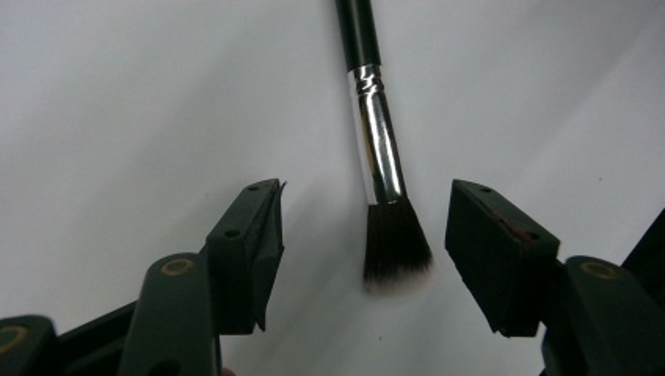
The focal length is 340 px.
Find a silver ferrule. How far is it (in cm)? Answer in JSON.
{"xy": [381, 169], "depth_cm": 11.4}
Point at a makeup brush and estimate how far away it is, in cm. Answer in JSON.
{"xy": [397, 254], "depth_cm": 11.3}
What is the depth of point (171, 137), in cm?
11.7
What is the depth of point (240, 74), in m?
0.12
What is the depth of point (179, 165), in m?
0.12
